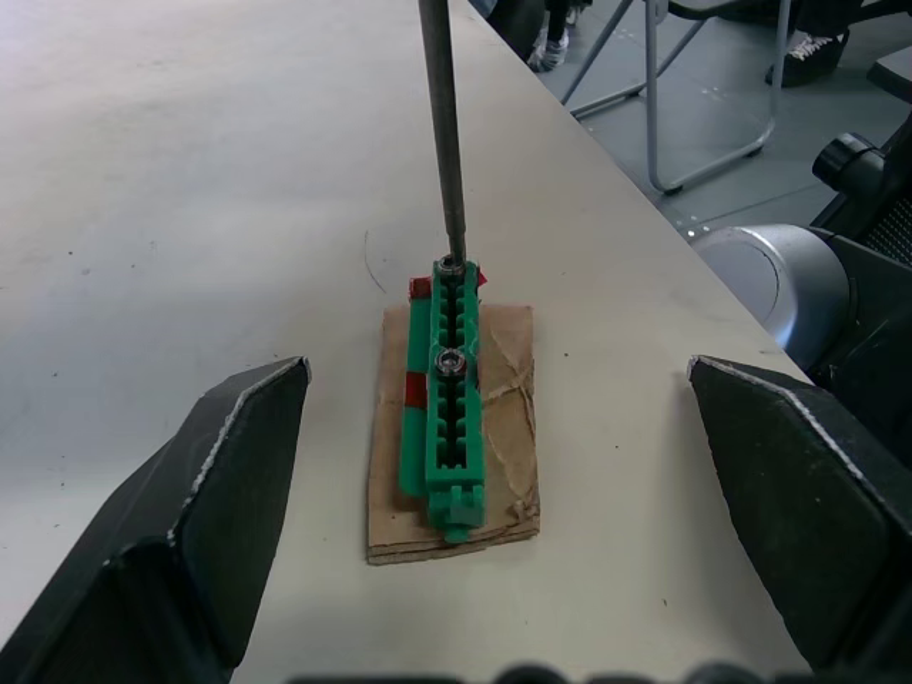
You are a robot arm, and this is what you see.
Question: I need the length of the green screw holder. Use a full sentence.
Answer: In the real world, the longest dimension of the green screw holder is about 4.9 cm.

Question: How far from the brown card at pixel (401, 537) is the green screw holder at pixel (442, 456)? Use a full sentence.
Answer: distance from the green screw holder at pixel (442, 456) to the brown card at pixel (401, 537) is roughly 1.4 cm

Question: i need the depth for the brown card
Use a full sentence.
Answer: In camera coordinates, the brown card has a depth of 8.8 cm.

